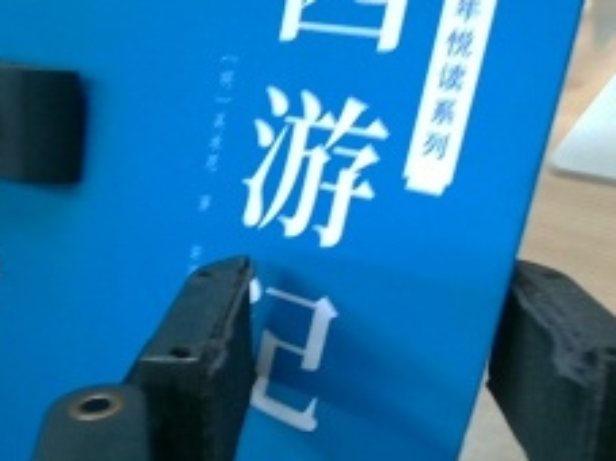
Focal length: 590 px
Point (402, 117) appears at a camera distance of 3.6 in.
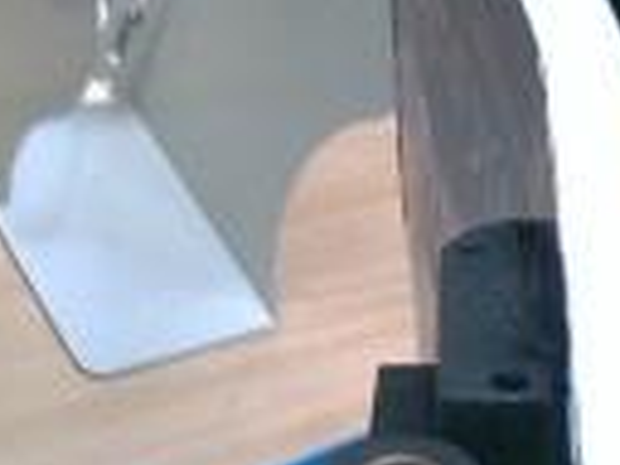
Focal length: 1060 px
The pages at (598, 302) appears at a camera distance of 3.1 in.
